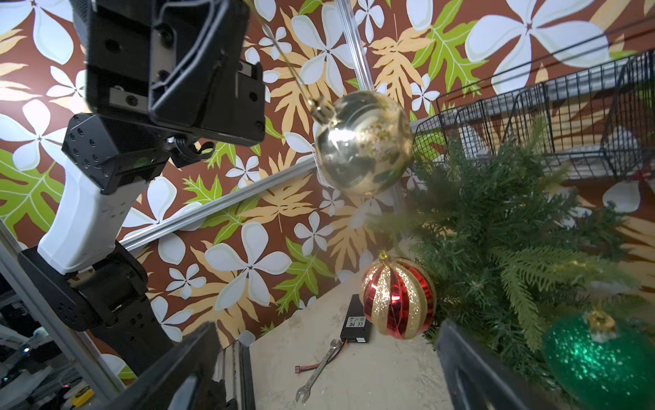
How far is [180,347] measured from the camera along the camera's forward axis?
0.257 feet

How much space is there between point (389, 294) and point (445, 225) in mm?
122

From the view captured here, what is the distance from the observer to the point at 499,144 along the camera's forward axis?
52.7 centimetres

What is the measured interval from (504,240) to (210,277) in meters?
0.719

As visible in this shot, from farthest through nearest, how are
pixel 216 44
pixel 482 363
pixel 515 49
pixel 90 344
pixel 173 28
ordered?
pixel 90 344 > pixel 515 49 > pixel 173 28 > pixel 216 44 > pixel 482 363

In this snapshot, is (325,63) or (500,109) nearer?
(500,109)

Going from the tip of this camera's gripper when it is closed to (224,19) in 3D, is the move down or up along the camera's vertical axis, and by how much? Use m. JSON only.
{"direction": "up", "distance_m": 0.122}

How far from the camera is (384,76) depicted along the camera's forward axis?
74.5 cm

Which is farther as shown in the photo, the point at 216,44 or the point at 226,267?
the point at 226,267

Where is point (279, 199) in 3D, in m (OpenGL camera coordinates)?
(-0.153, 0.014, -0.752)

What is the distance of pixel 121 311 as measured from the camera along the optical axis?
0.350 metres

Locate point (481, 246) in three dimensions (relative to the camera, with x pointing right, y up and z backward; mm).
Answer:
(186, -47, -274)

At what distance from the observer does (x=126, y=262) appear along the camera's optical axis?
0.380 meters

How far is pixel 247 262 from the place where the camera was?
73.1 centimetres

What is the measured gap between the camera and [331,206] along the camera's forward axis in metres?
0.832

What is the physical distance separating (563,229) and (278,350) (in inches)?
26.08

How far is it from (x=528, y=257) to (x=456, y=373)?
0.695ft

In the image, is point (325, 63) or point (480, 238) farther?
point (325, 63)

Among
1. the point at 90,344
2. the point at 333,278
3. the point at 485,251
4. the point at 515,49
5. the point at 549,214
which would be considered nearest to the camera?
the point at 549,214

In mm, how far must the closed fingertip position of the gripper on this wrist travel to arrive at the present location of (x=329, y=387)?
512

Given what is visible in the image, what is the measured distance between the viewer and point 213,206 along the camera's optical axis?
66.0cm

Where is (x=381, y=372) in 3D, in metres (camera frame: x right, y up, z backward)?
(0.116, -0.328, -0.481)

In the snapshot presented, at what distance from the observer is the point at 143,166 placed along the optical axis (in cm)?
25.1

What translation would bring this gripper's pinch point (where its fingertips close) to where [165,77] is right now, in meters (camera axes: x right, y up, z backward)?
(-0.093, 0.119, -0.037)

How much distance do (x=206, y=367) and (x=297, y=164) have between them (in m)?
0.686

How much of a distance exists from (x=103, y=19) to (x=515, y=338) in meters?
0.402

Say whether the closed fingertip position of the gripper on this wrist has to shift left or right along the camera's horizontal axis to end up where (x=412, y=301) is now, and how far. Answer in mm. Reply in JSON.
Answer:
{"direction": "right", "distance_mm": 78}
